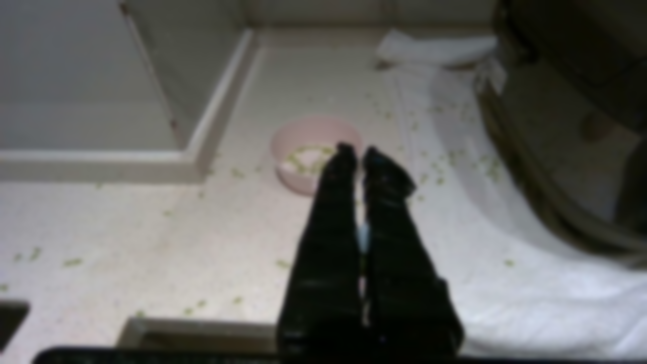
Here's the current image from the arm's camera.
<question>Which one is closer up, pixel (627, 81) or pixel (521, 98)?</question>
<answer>It looks like pixel (627, 81) is nearer.</answer>
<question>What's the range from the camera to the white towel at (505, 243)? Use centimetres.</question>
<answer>It's 36 cm away.</answer>
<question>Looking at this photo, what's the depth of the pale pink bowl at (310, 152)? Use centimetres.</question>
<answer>I'd estimate 46 cm.</answer>
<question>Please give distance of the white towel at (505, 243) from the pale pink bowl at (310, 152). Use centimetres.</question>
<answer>Somewhere around 27 cm.</answer>
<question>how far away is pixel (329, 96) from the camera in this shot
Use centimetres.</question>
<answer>Roughly 56 cm from the viewpoint.</answer>
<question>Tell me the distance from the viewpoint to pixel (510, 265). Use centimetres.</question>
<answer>Somewhere near 34 cm.</answer>
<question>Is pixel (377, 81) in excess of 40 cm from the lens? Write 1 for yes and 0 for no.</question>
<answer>1</answer>
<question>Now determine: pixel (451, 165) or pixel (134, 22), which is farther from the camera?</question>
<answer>Looks like pixel (451, 165).</answer>
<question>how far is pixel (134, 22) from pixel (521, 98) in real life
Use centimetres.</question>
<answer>Looks like 41 cm.</answer>
